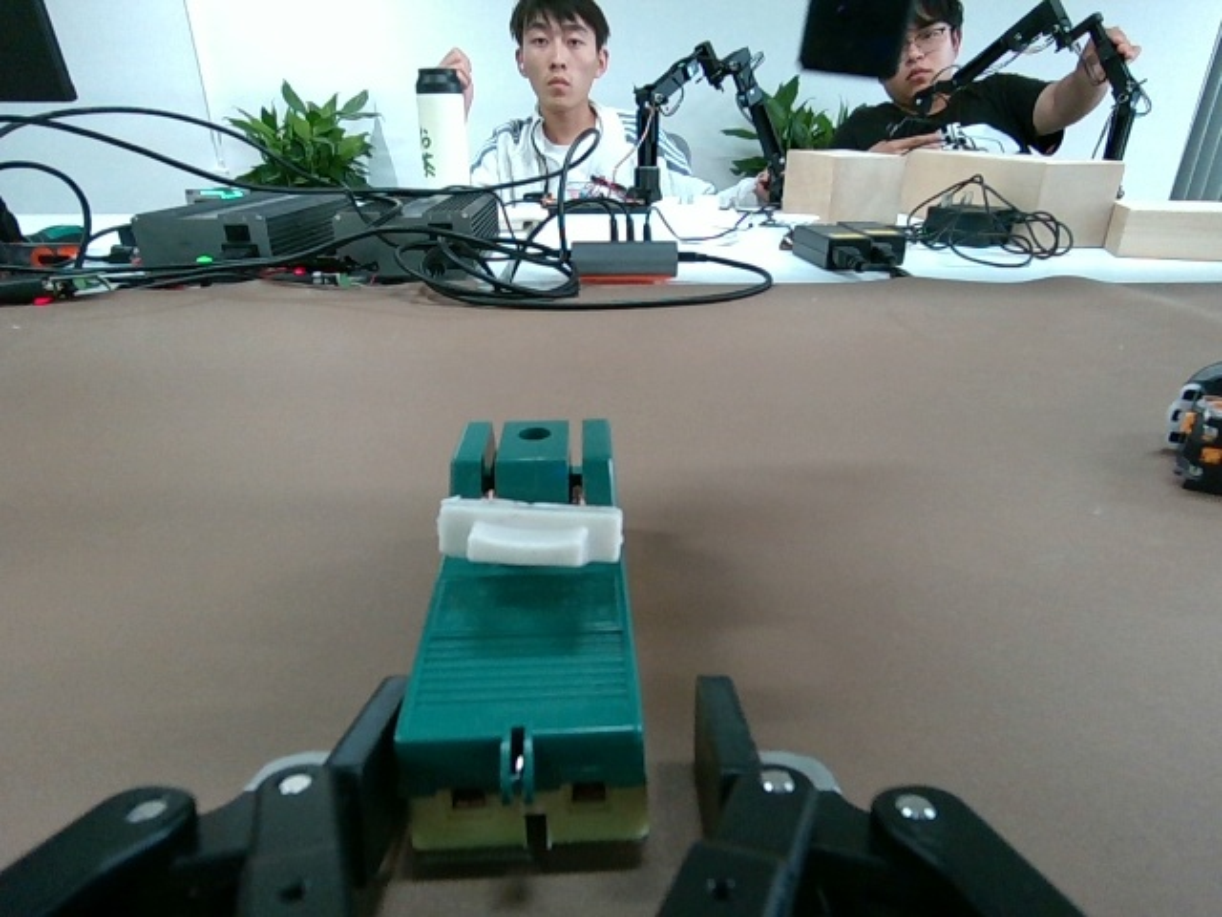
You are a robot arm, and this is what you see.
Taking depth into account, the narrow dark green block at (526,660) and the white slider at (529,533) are 2.5 cm apart.
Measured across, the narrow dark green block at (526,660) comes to 4.2 cm.
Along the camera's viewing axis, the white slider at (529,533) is 15.0 cm out.
